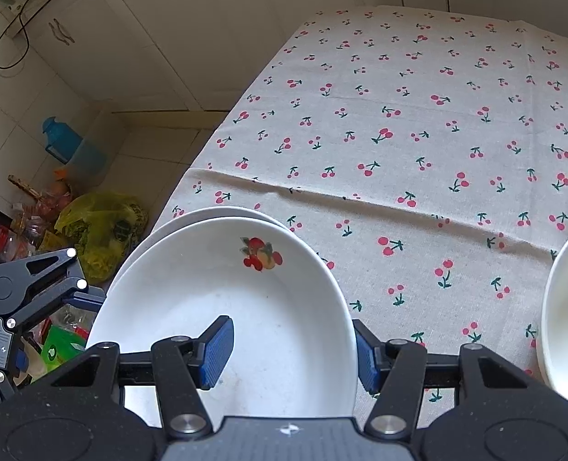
Q: Estimate depth: pixel x=499, y=155. A rough figure will do.
A: 0.22 m
Q: which of pixel x=297, y=390 and pixel x=551, y=222 does the camera see from farther away
A: pixel x=551, y=222
Q: I'd like the distance from the camera to the table at pixel x=415, y=116. A rough figure will do.
A: 0.26 m
Q: Distance of pixel x=551, y=222 relative to the table at pixel x=415, y=116? A rough figure will do.
A: 0.14 m
Q: depth of pixel x=560, y=188
A rough figure will do.
A: 0.19 m
Q: Guess how far pixel x=144, y=363 is from the lens. A rough figure will do.
A: 0.08 m
